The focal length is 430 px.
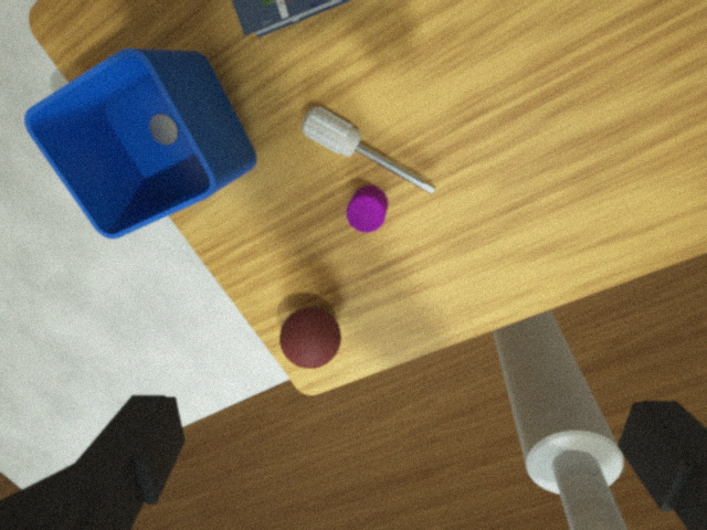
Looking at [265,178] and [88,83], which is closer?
[88,83]

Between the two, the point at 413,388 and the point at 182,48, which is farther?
the point at 413,388

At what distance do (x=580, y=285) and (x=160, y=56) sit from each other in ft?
1.19

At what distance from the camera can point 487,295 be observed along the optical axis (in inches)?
15.08

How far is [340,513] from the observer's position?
176.6cm

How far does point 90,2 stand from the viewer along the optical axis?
0.33m

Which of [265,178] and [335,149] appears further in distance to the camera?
[265,178]

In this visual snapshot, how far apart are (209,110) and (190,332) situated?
24.4cm

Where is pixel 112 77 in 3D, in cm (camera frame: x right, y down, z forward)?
(-16.5, -12.8, 29.4)

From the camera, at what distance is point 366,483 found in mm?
1664

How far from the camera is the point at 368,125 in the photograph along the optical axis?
33.6 centimetres

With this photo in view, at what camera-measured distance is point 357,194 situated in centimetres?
33.6

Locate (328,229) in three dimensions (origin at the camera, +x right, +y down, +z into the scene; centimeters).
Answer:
(-2.2, -3.2, 37.9)

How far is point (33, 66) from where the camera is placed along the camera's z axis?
358 millimetres

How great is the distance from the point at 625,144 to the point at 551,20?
10.4 cm

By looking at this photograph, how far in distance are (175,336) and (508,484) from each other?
1.51 meters

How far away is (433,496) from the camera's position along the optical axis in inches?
64.54
